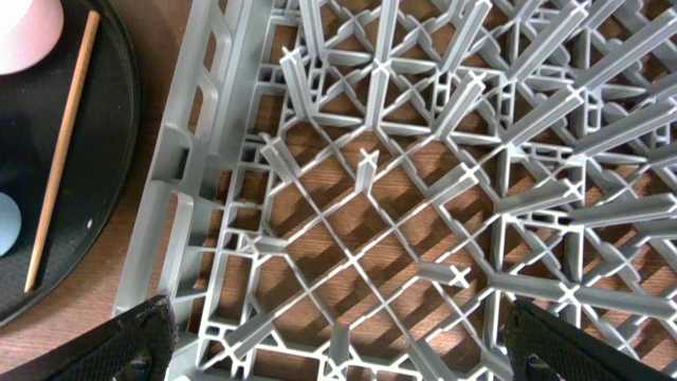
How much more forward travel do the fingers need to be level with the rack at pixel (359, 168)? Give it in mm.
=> I'd say 102 millimetres.
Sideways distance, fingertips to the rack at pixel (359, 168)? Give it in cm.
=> Roughly 1.2 centimetres right.
